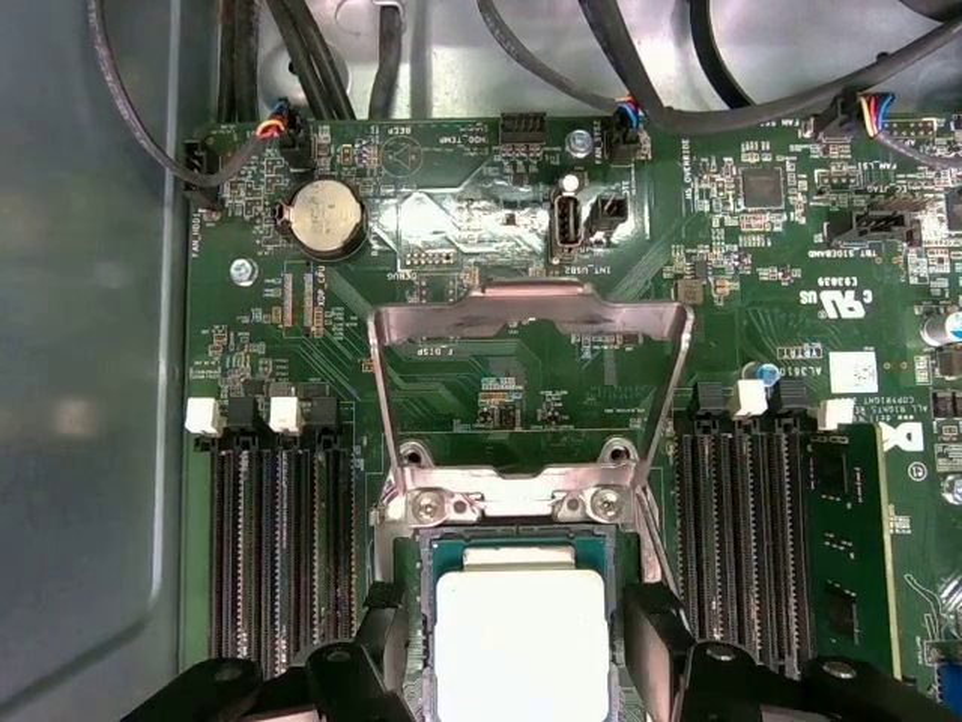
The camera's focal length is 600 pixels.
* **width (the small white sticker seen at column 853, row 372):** 1.3 centimetres
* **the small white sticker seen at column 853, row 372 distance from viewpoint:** 16.3 centimetres
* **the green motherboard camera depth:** 16.7 centimetres
